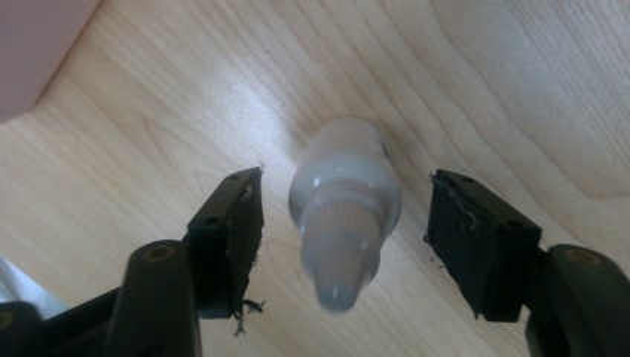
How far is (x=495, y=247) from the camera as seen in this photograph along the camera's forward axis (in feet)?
0.23

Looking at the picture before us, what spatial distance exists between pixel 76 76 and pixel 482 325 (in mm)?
216

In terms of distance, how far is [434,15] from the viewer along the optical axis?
111 millimetres

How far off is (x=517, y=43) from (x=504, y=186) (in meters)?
0.05

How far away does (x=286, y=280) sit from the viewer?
160 millimetres

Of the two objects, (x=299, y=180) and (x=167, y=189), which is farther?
(x=167, y=189)

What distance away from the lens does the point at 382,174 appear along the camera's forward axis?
0.255 feet

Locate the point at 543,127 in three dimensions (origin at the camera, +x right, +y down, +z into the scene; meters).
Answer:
(0.086, -0.019, 0.121)

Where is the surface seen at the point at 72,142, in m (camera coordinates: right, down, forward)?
(-0.110, -0.016, 0.146)

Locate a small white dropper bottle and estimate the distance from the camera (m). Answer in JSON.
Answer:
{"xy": [343, 223], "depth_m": 0.067}

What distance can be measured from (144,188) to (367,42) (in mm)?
117

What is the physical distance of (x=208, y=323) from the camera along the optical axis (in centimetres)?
17.7

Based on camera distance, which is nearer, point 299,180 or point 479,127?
point 299,180

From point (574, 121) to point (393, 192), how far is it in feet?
0.30

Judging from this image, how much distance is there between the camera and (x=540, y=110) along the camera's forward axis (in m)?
0.12

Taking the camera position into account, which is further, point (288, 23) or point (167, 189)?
point (167, 189)

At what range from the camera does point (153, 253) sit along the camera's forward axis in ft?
0.22

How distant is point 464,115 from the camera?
12.2 cm
